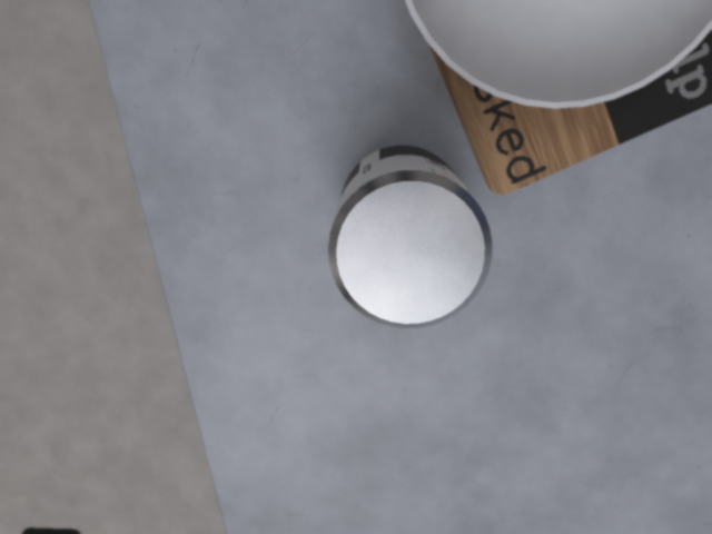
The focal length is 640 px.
Question: Please tell me the depth of the spot at pixel (130, 356) as seen from the camera.
Answer: 126.0 cm

Question: Find the distance between the can at (408, 239) and the camera.
Answer: 28.2 cm

Question: If I'm looking through this camera, how far away is the spot at pixel (530, 325)?
Answer: 40.9 cm

Question: Say the depth of the spot at pixel (26, 157).
Answer: 115.1 cm

